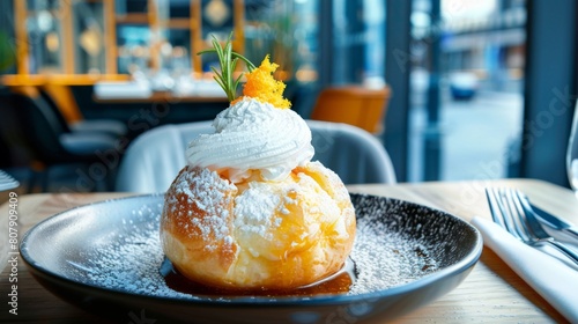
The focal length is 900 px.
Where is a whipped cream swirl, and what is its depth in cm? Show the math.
Position in the image: (253, 142)
Edges: (186, 149), (310, 137)
Size in pixels = √((310 − 186)² + (149 − 137)²) = 125 px
Real size ≈ 6.5 cm
Depth = focal length × real size ÷ size in pixels = 900 × 6.5 ÷ 125 = 46.8 cm
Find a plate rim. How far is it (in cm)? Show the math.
Position in the image: (254, 300)
Edges: (22, 258), (469, 269)
Size in pixels = √((469 − 22)² + (269 − 258)²) = 447 px
Real size ≈ 19.8 cm
Depth = focal length × real size ÷ size in pixels = 900 × 19.8 ÷ 447 = 39.9 cm
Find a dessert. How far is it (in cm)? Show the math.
Position in the image: (256, 196)
Edges: (228, 43), (265, 288)
Size in pixels = √((265 − 228)² + (288 − 43)²) = 248 px
Real size ≈ 12.4 cm
Depth = focal length × real size ÷ size in pixels = 900 × 12.4 ÷ 248 = 45.0 cm
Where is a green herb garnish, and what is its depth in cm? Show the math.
Position in the image: (227, 66)
Edges: (213, 35), (234, 98)
Size in pixels = √((234 − 213)² + (98 − 35)²) = 66 px
Real size ≈ 3.6 cm
Depth = focal length × real size ÷ size in pixels = 900 × 3.6 ÷ 66 = 49.1 cm
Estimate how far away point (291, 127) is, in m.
0.48
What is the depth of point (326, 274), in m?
0.45
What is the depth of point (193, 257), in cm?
44.0
